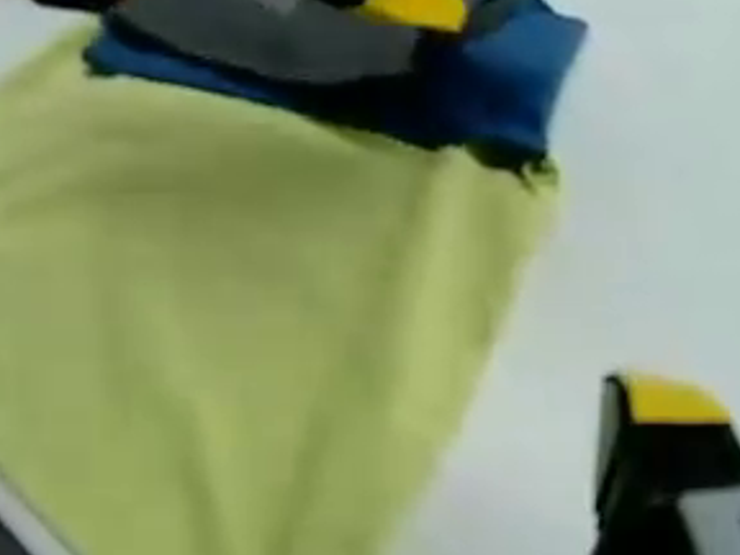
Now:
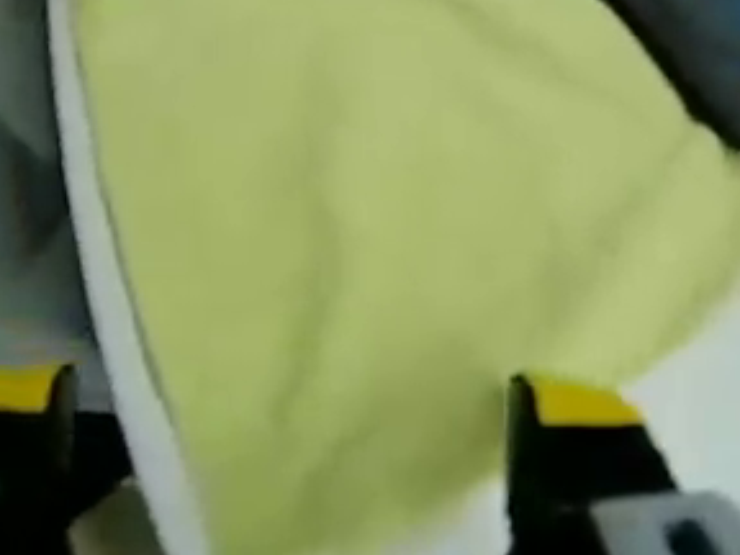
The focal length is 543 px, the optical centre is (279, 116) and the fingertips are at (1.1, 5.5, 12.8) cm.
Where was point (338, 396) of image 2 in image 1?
[244, 528]
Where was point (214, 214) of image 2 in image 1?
[82, 441]
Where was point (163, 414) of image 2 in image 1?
out of view
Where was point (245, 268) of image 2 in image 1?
[126, 470]
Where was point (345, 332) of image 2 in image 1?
[222, 474]
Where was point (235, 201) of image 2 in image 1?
[93, 423]
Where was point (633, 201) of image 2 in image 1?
[397, 255]
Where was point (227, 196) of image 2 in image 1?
[85, 422]
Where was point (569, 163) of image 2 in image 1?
[329, 257]
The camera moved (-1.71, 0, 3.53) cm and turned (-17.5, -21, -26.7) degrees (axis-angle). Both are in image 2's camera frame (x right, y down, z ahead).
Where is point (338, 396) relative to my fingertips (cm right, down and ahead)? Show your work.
Same point in image 1: (244, 528)
Lens distortion: too large to triangulate
Depth by eye ≈ 13.1 cm
Right of the camera ≈ 1.6 cm
Down from the camera ≈ 7.5 cm
Offset = (right, down, depth) - fingertips = (1.6, 7.5, 13.1) - (1.1, 5.5, 12.8) = (0.5, 2.0, 0.3) cm
Is that point where the fingertips would close? no
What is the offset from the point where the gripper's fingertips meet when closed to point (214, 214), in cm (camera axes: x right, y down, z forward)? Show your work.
Same point in image 1: (82, 441)
Lens distortion: too large to triangulate
Depth by eye ≈ 16.9 cm
Right of the camera = (x - centre x) * depth / focal length = (214 - 279) * 16.9 / 543 = -2.0 cm
Down from the camera = (y - centre y) * depth / focal length = (214 - 116) * 16.9 / 543 = 3.1 cm
Offset = (right, down, depth) - fingertips = (-2.0, 3.1, 16.9) - (1.1, 5.5, 12.8) = (-3.1, -2.4, 4.1) cm
Is that point where the fingertips would close? no
